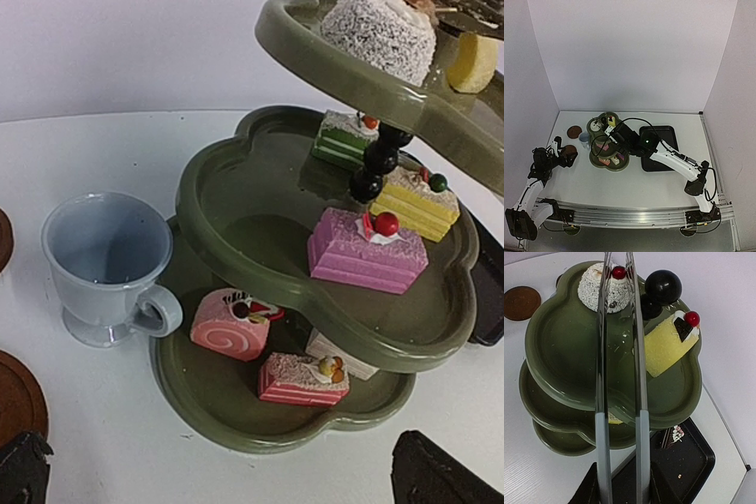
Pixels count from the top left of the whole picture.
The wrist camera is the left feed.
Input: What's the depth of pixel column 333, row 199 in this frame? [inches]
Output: The camera is separated from pixel column 333, row 199 by 11.4 inches.
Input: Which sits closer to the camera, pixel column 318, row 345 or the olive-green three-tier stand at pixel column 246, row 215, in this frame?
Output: Pixel column 318, row 345 and the olive-green three-tier stand at pixel column 246, row 215 differ in depth, and the closer of them is the olive-green three-tier stand at pixel column 246, row 215.
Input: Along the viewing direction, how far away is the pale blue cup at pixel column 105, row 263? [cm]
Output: From where the picture was taken, the pale blue cup at pixel column 105, row 263 is about 30.5 centimeters away.
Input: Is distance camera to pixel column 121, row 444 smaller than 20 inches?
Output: Yep.
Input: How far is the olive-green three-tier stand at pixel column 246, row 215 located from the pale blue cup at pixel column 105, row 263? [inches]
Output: The real-world distance between the olive-green three-tier stand at pixel column 246, row 215 and the pale blue cup at pixel column 105, row 263 is approximately 5.0 inches.
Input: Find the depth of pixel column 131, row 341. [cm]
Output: From the lens, pixel column 131, row 341 is about 31.2 centimeters away.
